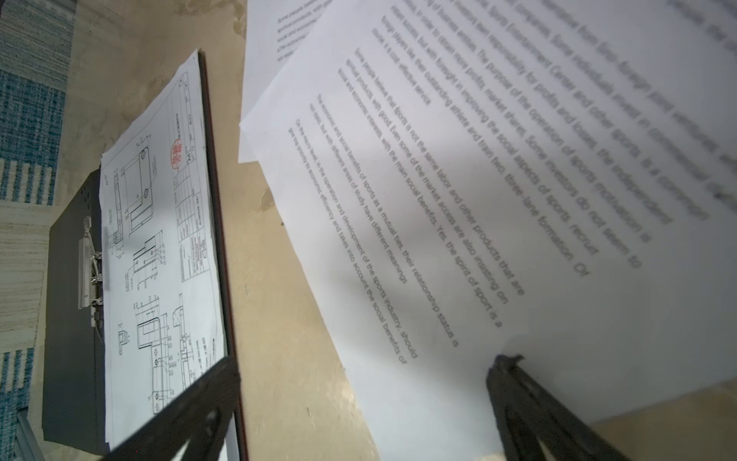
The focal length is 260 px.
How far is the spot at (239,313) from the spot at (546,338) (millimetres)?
About 171 millimetres, straight-line.
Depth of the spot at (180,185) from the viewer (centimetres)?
The depth is 21.9 centimetres.
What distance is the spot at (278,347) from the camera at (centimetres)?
It's 15.4 centimetres away.
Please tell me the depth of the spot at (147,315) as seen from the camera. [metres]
Depth: 0.237 metres.
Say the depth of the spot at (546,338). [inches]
The depth is 3.6 inches.
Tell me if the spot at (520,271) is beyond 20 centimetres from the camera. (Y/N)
N
